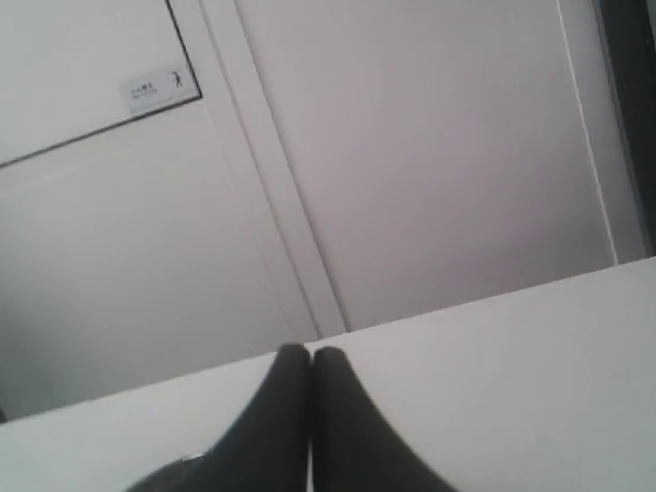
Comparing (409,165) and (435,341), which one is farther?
(409,165)

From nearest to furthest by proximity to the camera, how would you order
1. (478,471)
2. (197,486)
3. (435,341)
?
(197,486) → (478,471) → (435,341)

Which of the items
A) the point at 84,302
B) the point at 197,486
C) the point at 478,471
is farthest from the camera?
the point at 84,302

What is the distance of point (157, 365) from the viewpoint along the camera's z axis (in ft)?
4.175

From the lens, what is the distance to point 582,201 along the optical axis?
1103 millimetres

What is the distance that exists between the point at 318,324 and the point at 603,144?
640 mm

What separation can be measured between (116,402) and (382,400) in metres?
0.461

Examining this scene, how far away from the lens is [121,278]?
1221 mm

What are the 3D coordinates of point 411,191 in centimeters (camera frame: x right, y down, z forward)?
(16.0, -10.7, 111.8)

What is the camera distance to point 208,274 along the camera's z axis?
119.5cm

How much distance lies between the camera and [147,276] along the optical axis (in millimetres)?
1212

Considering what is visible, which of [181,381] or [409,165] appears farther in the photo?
[409,165]

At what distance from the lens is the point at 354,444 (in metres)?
0.076

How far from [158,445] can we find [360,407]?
676mm

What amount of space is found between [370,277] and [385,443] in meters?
1.099

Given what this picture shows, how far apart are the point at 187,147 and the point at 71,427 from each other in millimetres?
545

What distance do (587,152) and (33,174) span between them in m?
1.086

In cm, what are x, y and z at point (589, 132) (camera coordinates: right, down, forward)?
(47.1, -20.5, 105.6)

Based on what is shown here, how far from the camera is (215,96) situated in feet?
3.575

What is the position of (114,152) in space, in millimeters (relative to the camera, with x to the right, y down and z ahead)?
(-428, -187, 1141)

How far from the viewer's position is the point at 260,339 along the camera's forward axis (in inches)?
48.18

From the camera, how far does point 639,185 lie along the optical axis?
105.7 cm

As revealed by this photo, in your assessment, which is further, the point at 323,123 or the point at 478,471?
the point at 323,123
